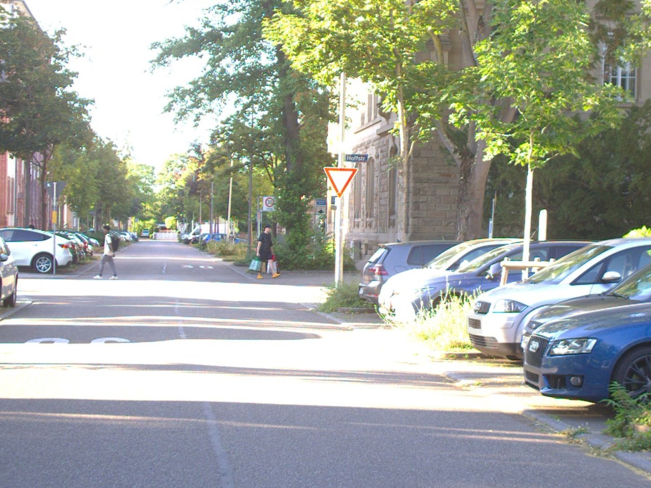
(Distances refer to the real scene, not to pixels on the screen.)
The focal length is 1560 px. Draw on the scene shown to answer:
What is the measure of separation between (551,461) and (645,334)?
2449mm

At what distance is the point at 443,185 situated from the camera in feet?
205

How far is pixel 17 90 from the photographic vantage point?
59634mm

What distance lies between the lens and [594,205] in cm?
5391

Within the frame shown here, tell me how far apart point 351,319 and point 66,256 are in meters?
27.4

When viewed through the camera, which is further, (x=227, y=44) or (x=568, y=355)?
(x=227, y=44)

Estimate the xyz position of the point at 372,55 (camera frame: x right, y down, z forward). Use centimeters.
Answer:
(97, -384, 3215)

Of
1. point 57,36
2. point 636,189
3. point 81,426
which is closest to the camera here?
point 81,426

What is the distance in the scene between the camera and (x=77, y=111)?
63.3m

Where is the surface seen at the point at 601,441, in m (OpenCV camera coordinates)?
(2.16, 1.53, 12.25)

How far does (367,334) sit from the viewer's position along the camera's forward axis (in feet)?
82.8

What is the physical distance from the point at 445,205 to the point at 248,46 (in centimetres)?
1046

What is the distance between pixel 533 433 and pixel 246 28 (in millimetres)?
47410

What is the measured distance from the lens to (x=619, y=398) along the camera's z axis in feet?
43.4

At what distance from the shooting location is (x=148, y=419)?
12.9 m

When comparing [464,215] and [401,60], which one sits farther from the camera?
[464,215]

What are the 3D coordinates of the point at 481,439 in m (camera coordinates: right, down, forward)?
(1.24, 1.54, 12.38)

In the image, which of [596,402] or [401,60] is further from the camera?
[401,60]

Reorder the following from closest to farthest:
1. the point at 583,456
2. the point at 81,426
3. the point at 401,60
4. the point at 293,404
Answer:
the point at 583,456 → the point at 81,426 → the point at 293,404 → the point at 401,60

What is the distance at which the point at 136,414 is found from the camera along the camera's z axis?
13.3m

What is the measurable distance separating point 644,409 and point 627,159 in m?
42.1

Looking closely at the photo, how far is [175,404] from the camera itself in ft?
46.2

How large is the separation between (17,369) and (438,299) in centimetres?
845
